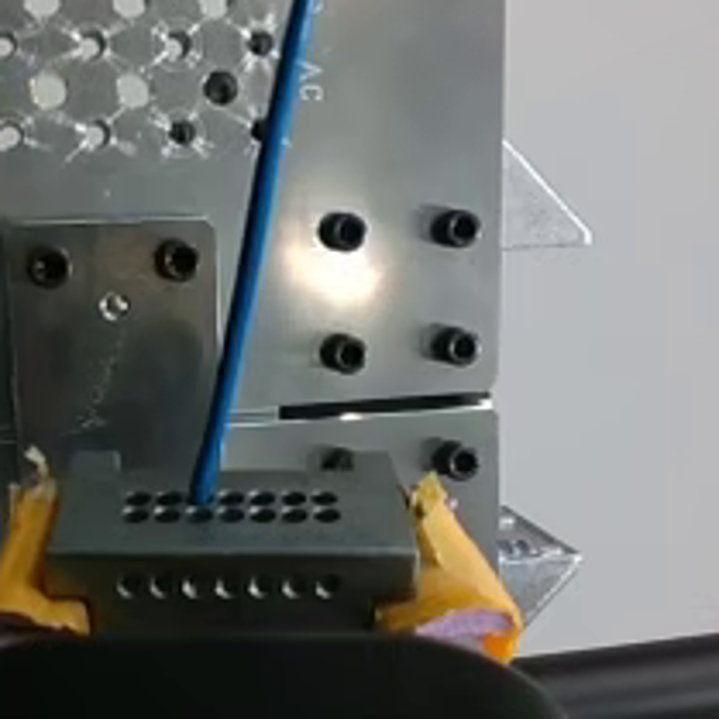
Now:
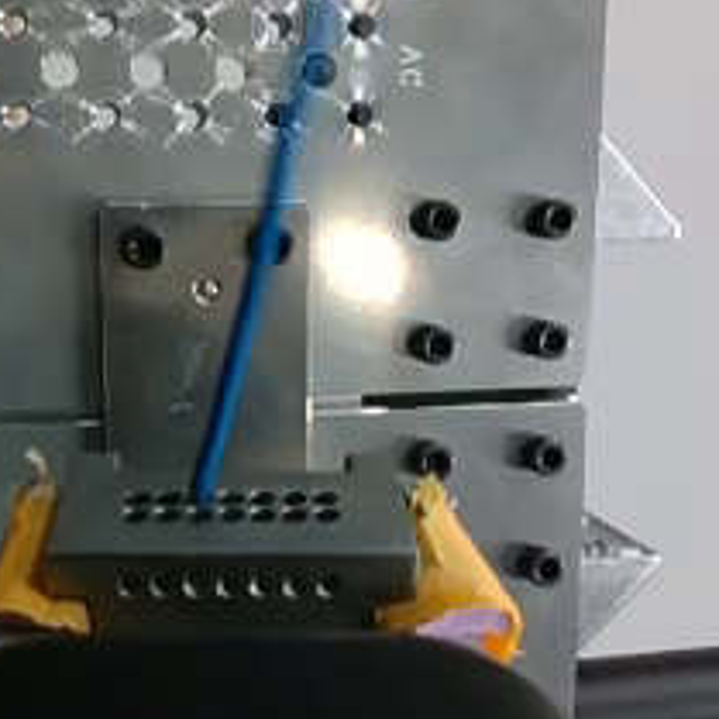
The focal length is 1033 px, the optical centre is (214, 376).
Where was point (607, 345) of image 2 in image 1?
[515, 353]
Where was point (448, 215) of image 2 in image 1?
[355, 226]
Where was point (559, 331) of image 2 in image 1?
[468, 338]
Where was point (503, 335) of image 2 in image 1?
[414, 343]
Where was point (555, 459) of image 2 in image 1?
[468, 463]
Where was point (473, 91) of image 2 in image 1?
[374, 104]
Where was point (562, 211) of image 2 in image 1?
[465, 221]
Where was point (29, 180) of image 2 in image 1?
out of view
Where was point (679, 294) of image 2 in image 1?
[593, 296]
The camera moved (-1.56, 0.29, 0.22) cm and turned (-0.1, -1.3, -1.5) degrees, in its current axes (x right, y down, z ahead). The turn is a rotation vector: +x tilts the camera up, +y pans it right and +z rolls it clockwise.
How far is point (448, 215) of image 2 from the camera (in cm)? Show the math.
Match in image 1: (355, 226)
Lens distortion: small
Without the rotation = (355, 226) rotated by (0.1, 1.3, 1.5) degrees = (383, 228)
Disparity in x = 383 - 448 = -65 px
Pixels from centre = 383 - 214 = 169 px
Depth = (focal length * move right - pixels from centre * move ahead) / disparity = (1033 * (-1.56) - 169 * 0.22) / (-65) = (-1611.48 - 37.18) / (-65) = -1648.66 / (-65) = 25.4 cm
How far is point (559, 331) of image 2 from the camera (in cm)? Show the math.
Match in image 1: (468, 338)
Lens distortion: small
Without the rotation = (468, 338) rotated by (0.1, 1.3, 1.5) degrees = (494, 343)
Disparity in x = 494 - 559 = -65 px
Pixels from centre = 494 - 214 = 280 px
Depth = (focal length * move right - pixels from centre * move ahead) / disparity = (1033 * (-1.56) - 280 * 0.22) / (-65) = (-1611.48 - 61.6) / (-65) = -1673.08 / (-65) = 25.7 cm
